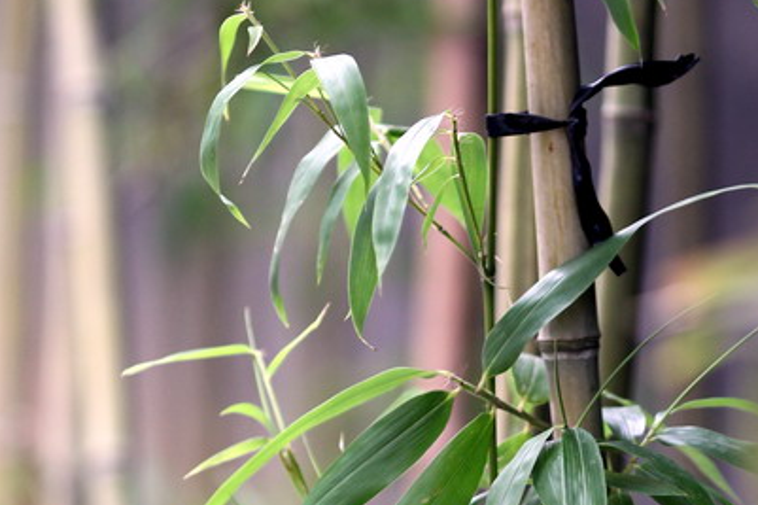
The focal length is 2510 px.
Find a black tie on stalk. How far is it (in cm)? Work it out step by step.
Position in the image: (579, 133)
Opposite edges: (579, 220), (651, 57)
Size in pixels = √((651 − 579)² + (220 − 57)²) = 178 px
Physical size ≈ 6.9 cm
Depth = focal length × physical size / size in pixels = 2510 × 6.9 / 178 = 97.3 cm
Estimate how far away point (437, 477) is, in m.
0.967
